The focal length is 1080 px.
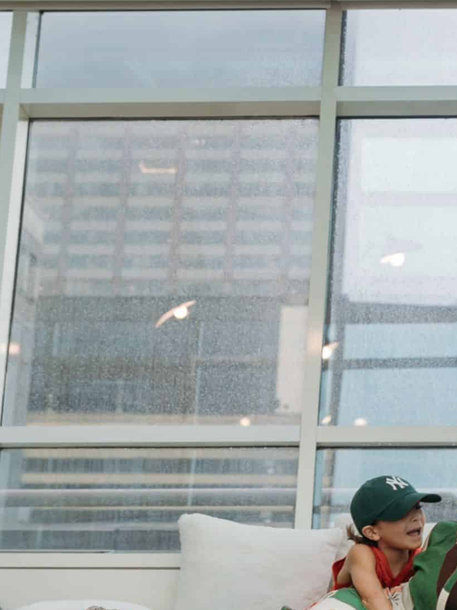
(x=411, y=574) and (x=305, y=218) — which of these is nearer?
(x=411, y=574)

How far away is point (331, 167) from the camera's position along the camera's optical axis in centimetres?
373

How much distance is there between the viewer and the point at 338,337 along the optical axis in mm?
3749

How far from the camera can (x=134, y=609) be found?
3043mm

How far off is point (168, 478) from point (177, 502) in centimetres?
9

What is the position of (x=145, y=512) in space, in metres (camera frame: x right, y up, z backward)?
(-0.28, -0.70, -3.66)

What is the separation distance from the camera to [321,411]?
3.69 meters

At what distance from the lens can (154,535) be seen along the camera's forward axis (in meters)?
3.63

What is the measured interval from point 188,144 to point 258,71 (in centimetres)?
36

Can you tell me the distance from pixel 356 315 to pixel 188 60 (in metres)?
1.11

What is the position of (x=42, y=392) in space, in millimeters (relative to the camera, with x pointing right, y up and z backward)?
(-648, -307, -3816)

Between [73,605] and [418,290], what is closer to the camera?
[73,605]

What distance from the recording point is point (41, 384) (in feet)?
12.5

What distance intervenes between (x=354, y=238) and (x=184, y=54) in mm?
918

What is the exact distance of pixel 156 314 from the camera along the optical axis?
383cm

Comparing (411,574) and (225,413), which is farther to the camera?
(225,413)

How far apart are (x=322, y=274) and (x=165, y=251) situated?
0.58 m

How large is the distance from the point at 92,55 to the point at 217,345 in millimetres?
1159

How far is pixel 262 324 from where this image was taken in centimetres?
377

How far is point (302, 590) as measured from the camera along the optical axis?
2.99 meters

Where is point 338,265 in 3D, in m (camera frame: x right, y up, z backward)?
(0.39, 0.14, -3.79)
